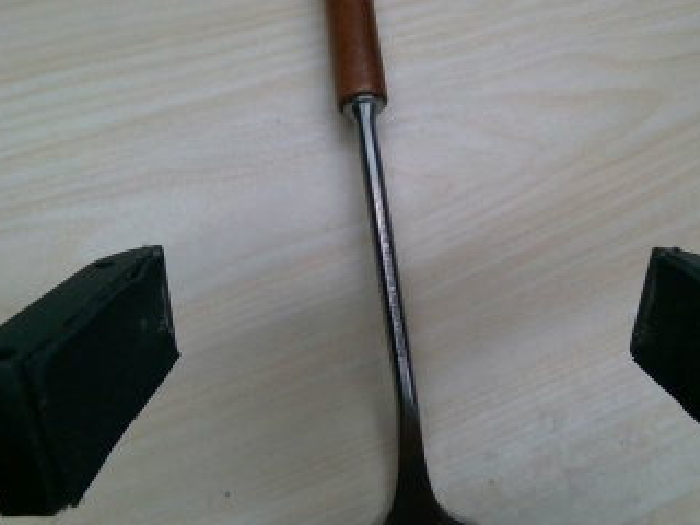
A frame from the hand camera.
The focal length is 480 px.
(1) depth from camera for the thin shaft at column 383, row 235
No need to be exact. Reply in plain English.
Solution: The thin shaft at column 383, row 235 is at a depth of 15 centimetres.
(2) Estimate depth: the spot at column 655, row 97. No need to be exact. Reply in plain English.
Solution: The distance from the camera to the spot at column 655, row 97 is 18 centimetres.
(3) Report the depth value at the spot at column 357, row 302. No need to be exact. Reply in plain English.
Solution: The distance between the lens and the spot at column 357, row 302 is 16 centimetres.
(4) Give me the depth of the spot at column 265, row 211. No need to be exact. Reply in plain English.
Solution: The z-distance from the camera to the spot at column 265, row 211 is 16 centimetres.
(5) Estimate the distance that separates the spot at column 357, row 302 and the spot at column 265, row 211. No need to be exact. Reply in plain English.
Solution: Measured in 3D, the distance from the spot at column 357, row 302 to the spot at column 265, row 211 is 4 centimetres.
